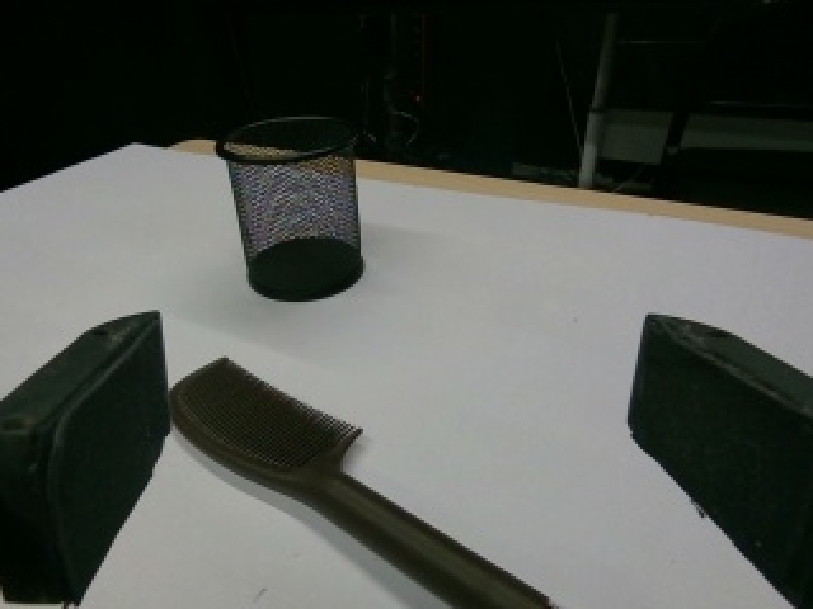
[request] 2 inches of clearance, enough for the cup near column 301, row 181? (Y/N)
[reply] N.
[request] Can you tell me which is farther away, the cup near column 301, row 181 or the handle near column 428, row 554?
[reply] The cup.
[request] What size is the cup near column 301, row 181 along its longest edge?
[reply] Roughly 5.0 inches.
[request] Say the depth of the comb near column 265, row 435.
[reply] Roughly 10.2 inches.
